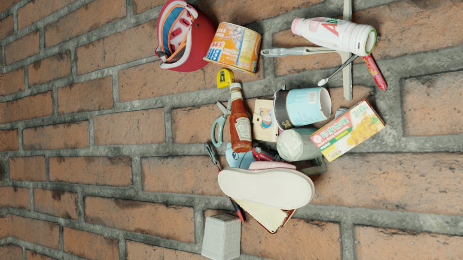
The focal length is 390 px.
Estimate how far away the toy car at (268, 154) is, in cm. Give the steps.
Edges: (256, 160), (290, 162)
Real size ≈ 9.2 cm
Apparent size = sqrt((290 - 256)^2 + (162 - 160)^2) = 34 px
Distance from the camera = focal length * real size / apparent size = 390 * 9.2 / 34 = 105.5 cm
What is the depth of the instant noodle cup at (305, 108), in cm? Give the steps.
Edges: (273, 108), (331, 108)
Real size ≈ 14.3 cm
Apparent size = 331 - 273 = 58 px
Distance from the camera = focal length * real size / apparent size = 390 * 14.3 / 58 = 96.2 cm
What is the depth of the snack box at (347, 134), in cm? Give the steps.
Edges: (319, 150), (376, 112)
Real size ≈ 15.7 cm
Apparent size = sqrt((376 - 319)^2 + (150 - 112)^2) = 69 px
Distance from the camera = focal length * real size / apparent size = 390 * 15.7 / 69 = 88.7 cm
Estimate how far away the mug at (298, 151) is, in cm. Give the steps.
Edges: (281, 132), (325, 172)
Real size ≈ 14.6 cm
Apparent size = sqrt((325 - 281)^2 + (172 - 132)^2) = 59 px
Distance from the camera = focal length * real size / apparent size = 390 * 14.6 / 59 = 96.5 cm
